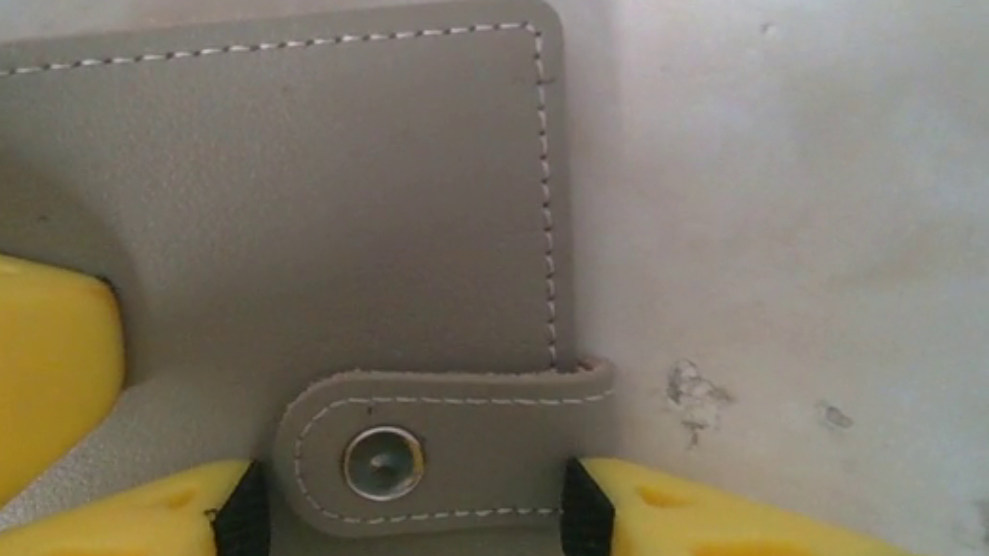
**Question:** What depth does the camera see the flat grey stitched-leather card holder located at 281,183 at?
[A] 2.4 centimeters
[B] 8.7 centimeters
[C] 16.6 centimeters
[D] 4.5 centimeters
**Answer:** B

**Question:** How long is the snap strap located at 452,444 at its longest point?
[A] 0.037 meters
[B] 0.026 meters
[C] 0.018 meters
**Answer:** A

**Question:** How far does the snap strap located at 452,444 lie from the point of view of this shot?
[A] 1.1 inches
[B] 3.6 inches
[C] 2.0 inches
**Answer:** B

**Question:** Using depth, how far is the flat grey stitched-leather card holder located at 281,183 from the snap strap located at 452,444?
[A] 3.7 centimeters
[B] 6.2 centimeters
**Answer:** A

